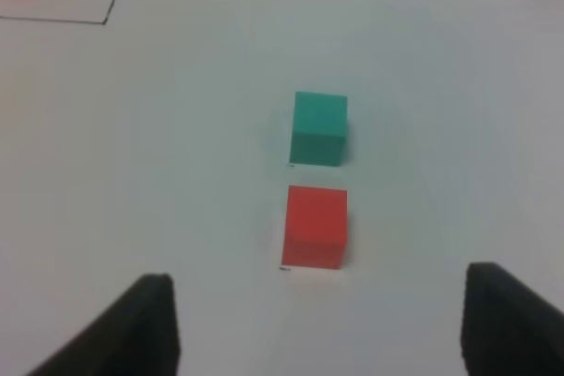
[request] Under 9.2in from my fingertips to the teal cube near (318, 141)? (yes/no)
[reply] No
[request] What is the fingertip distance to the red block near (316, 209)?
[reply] Approximately 25.3cm.
